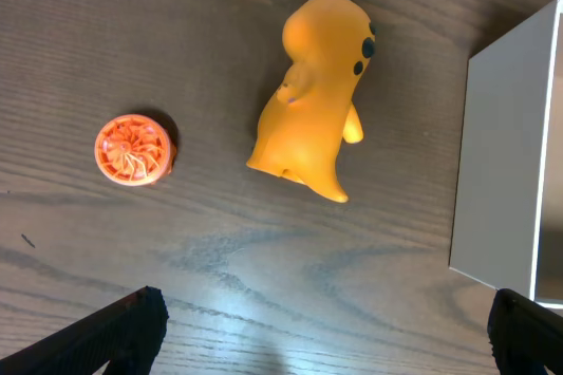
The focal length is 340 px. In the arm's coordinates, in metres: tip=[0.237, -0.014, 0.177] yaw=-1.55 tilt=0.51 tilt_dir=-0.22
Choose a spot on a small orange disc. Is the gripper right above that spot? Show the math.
Small orange disc: at (135, 151)
Where the gripper would land: (290, 235)
Error right in the picture ≈ -0.114 m
Error up in the picture ≈ 0.062 m
Picture right, in the arm's axes = (cos(yaw), sin(yaw)) = (cos(-1.55), sin(-1.55)) = (0.021, -1.000)
Picture up, in the arm's axes = (-sin(yaw), cos(yaw)) = (1.000, 0.021)
Move = error right · picture right + error up · picture up = -0.114 · (0.021, -1.000) + 0.062 · (1.000, 0.021) = (0.060, 0.115) m
Goal = tip + move = (0.237, -0.014) + (0.060, 0.115) = (0.297, 0.101) m
Distance to move = √(0.060² + 0.115²) = 0.130 m
Lined up (within 0.02 m)? 0.130 ≥ 0.02, so no
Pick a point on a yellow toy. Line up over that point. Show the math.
Yellow toy: at (310, 115)
Where the gripper would land: (290, 235)
Error right in the picture ≈ 0.008 m
Error up in the picture ≈ 0.084 m
Picture right, in the arm's axes = (cos(yaw), sin(yaw)) = (cos(-1.55), sin(-1.55)) = (0.021, -1.000)
Picture up, in the arm's axes = (-sin(yaw), cos(yaw)) = (1.000, 0.021)
Move = error right · picture right + error up · picture up = 0.008 · (0.021, -1.000) + 0.084 · (1.000, 0.021) = (0.084, -0.006) m
Goal = tip + move = (0.237, -0.014) + (0.084, -0.006) = (0.321, -0.020) m
Distance to move = √(0.084² + (-0.006)²) = 0.084 m
Lined up to begin with (within 0.02 m)? 0.084 ≥ 0.02, so no
